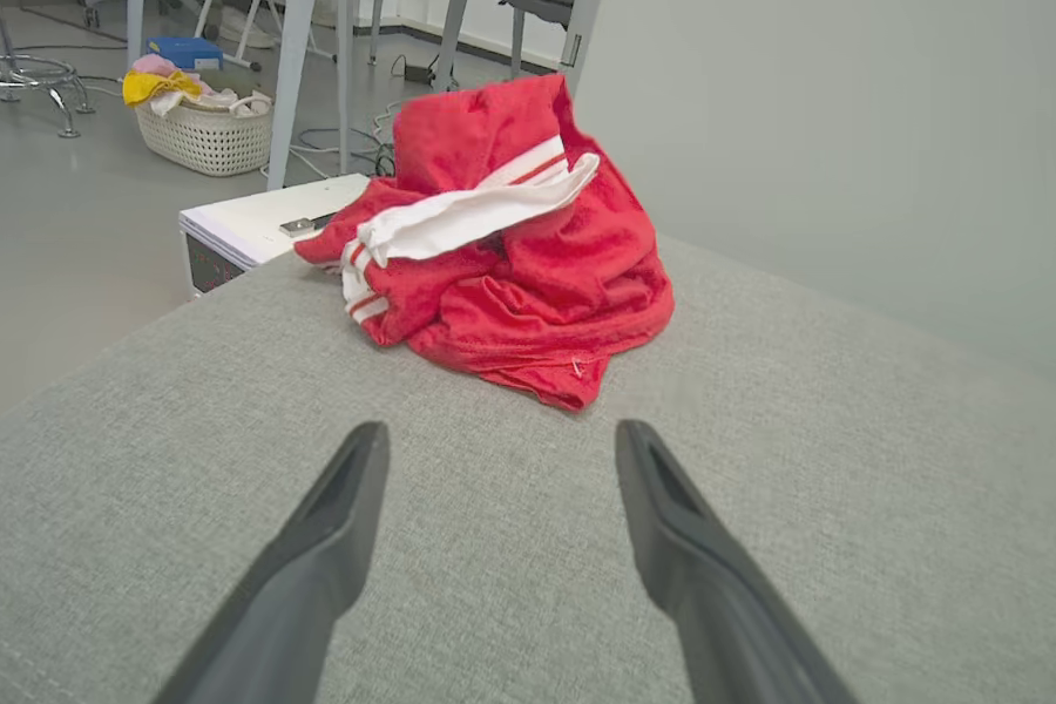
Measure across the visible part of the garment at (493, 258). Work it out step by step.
Real size ≈ 13.9 cm
Endpoints: (410, 345), (600, 148)
Size in the image = √((600 − 410)² + (345 − 148)²) = 274 px
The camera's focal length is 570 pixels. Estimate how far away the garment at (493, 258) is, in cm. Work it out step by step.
Distance = focal length × real size ÷ size in the image = 570 × 13.9 ÷ 274 = 28.9 cm
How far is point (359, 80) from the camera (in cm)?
214.0
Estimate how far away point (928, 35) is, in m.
0.52
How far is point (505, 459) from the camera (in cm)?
24.6
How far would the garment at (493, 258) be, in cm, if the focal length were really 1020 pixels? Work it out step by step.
Distance = focal length × real size ÷ size in the image = 1020 × 13.9 ÷ 274 = 51.7 cm
